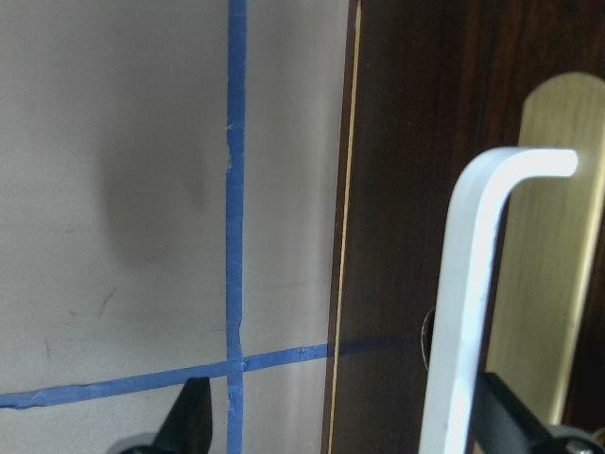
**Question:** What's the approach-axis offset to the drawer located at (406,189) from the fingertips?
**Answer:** 5.5 cm.

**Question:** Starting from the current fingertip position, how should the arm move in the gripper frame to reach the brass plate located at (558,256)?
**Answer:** Right by 6.0 cm, up by 5.3 cm and back by 2.9 cm.

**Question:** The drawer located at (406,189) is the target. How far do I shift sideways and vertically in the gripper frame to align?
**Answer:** Right by 3.5 cm and up by 7.0 cm.

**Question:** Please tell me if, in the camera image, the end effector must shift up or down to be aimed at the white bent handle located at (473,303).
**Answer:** Up.

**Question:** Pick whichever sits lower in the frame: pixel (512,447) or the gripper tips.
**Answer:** Pixel (512,447).

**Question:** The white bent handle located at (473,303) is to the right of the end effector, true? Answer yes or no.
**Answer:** Yes.

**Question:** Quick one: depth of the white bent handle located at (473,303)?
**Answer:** 11.9 cm.

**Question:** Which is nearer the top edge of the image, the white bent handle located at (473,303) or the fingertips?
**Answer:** The white bent handle located at (473,303).

